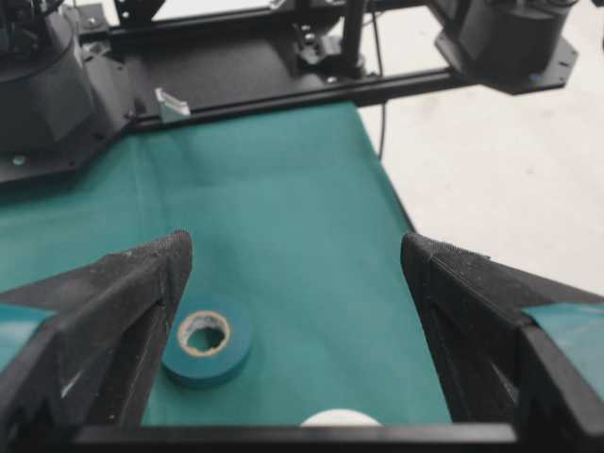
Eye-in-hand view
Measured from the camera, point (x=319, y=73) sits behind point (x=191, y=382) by 27.1 centimetres.
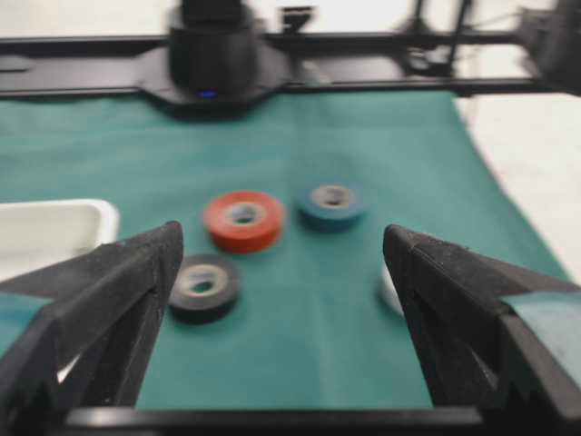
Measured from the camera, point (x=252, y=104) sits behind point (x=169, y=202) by 15.3 centimetres.
